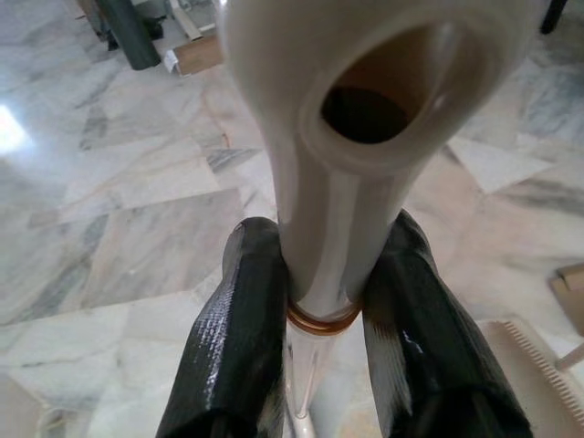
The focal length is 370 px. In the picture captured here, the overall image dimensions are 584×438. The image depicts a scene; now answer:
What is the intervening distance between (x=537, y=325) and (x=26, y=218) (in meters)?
1.328

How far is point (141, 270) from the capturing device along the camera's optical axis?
3.017 feet

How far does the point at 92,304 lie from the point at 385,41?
39.21 inches

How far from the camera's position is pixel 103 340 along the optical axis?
833 mm

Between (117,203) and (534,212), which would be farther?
(117,203)

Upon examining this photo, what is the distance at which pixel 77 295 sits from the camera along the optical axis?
907 mm

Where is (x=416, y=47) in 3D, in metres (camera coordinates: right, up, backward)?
(0.020, 0.028, -0.061)

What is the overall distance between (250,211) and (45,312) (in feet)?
1.809

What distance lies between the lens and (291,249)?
0.073 meters

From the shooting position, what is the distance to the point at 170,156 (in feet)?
3.743

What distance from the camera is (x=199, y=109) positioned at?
1251 millimetres

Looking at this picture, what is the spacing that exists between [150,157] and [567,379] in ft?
3.791

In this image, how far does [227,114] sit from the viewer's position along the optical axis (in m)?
1.215

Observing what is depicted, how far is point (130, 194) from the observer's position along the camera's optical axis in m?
1.071

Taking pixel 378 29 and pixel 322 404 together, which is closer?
pixel 378 29

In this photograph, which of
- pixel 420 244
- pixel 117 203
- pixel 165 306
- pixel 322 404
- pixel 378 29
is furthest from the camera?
pixel 117 203

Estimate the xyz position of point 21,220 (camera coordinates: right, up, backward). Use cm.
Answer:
(-79.9, -1.1, -107.5)
